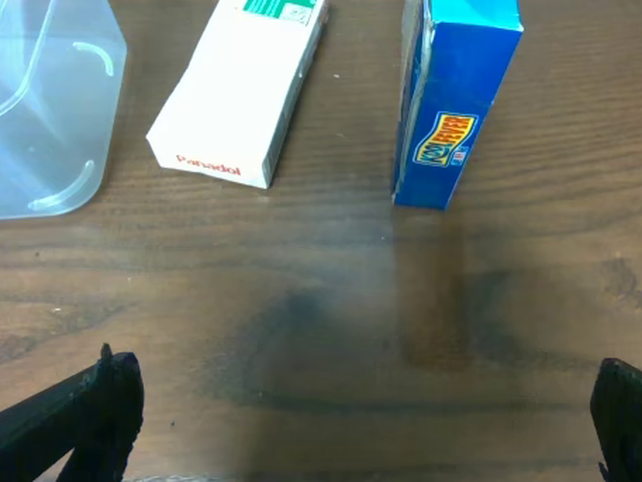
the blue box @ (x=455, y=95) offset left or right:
2.7 centimeters to the right
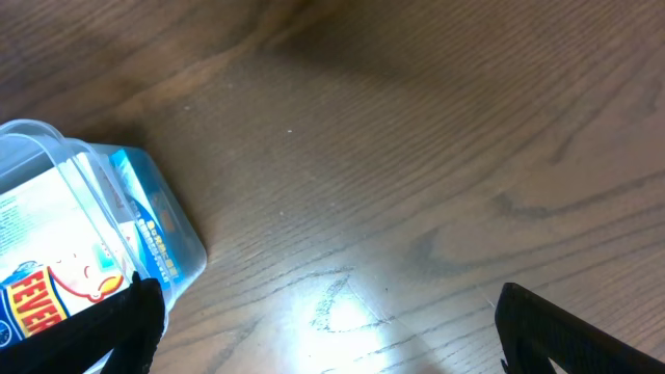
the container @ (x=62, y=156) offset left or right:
13.3 centimeters to the left
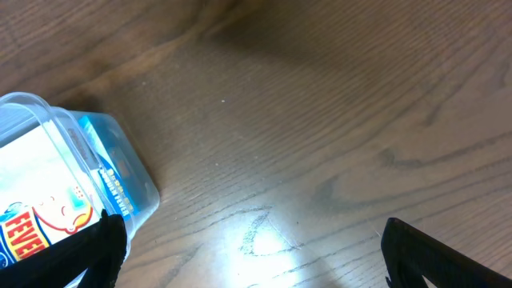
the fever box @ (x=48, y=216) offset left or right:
18.9 centimeters to the left
